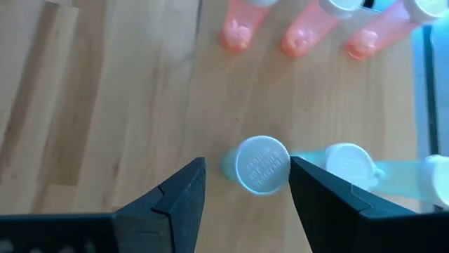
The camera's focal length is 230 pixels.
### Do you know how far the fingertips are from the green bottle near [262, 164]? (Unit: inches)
0.3 in.

